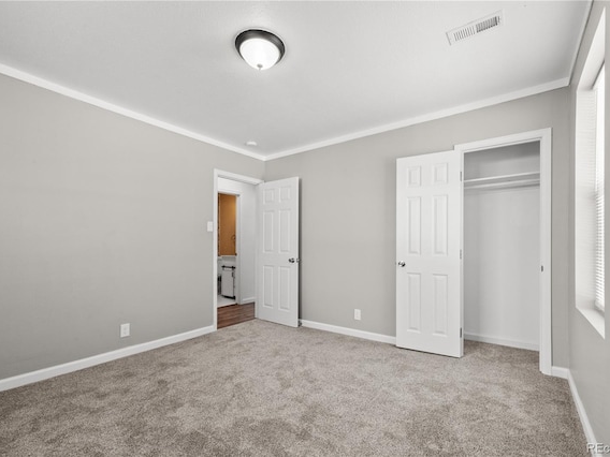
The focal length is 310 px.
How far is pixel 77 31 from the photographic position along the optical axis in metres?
2.12

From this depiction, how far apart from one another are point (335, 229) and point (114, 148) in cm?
265

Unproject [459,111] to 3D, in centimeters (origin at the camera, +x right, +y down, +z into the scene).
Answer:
(159, -121, 319)

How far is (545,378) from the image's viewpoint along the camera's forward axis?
8.51 ft

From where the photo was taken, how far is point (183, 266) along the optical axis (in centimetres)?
383

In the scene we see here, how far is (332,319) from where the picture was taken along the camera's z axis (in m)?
4.11

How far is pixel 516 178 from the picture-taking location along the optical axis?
3258 millimetres

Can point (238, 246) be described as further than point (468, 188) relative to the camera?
Yes

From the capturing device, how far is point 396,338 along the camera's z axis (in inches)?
137

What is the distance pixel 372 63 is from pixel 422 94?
0.78 meters

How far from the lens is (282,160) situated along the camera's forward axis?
15.6 ft

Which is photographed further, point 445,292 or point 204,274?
point 204,274

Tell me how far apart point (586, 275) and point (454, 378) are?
1283 millimetres

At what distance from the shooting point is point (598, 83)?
2002 millimetres

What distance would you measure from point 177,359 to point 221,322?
147cm

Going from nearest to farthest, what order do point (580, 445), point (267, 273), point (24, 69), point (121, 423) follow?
point (580, 445), point (121, 423), point (24, 69), point (267, 273)

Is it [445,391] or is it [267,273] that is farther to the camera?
[267,273]

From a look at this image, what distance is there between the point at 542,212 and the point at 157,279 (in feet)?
12.9

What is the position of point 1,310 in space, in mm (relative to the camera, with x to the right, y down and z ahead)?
(-2374, 644, 2511)

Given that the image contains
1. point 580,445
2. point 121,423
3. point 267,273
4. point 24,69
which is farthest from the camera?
point 267,273

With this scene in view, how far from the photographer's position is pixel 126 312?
3273mm

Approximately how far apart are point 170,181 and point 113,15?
1956 mm

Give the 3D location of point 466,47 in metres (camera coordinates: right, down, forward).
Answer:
(1.16, -1.30, 2.22)
